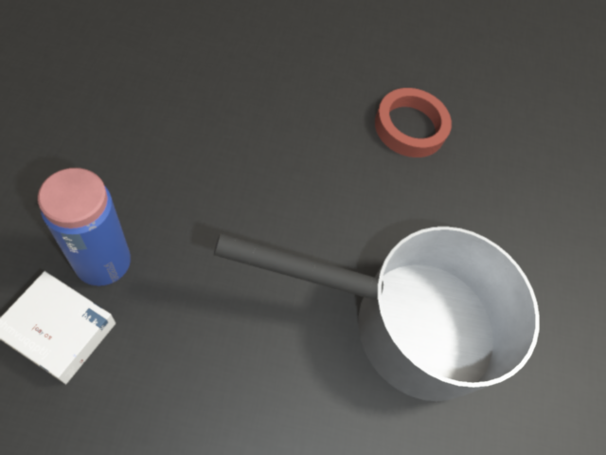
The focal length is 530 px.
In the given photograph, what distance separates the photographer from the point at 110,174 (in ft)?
2.163

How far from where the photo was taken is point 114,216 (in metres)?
0.510

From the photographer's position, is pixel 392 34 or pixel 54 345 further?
pixel 392 34

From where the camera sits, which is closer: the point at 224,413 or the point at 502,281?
the point at 224,413

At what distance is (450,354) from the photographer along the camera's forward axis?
0.611 meters

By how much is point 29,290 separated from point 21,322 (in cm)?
3.4

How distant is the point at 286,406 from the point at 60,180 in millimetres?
317

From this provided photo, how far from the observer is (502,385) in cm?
60.7

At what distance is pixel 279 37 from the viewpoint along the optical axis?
0.810 meters

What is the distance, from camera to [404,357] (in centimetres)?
51.3

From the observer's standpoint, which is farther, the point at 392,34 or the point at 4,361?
the point at 392,34

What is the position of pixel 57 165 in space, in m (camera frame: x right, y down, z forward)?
(-0.302, -0.076, 0.655)

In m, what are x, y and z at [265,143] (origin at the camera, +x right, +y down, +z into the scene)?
(-0.050, -0.112, 0.715)

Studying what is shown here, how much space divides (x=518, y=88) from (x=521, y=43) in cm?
10.5

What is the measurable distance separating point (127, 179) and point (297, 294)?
25.5cm

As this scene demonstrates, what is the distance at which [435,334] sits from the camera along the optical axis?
0.620 meters

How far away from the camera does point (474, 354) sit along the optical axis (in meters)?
0.615
